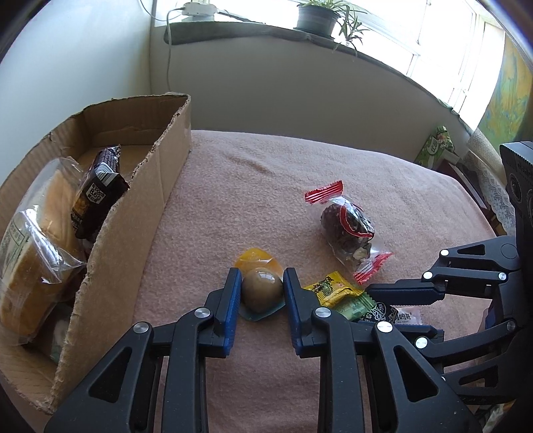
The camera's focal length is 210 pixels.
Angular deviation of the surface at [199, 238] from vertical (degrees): 90
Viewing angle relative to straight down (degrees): 42
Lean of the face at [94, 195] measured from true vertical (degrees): 27
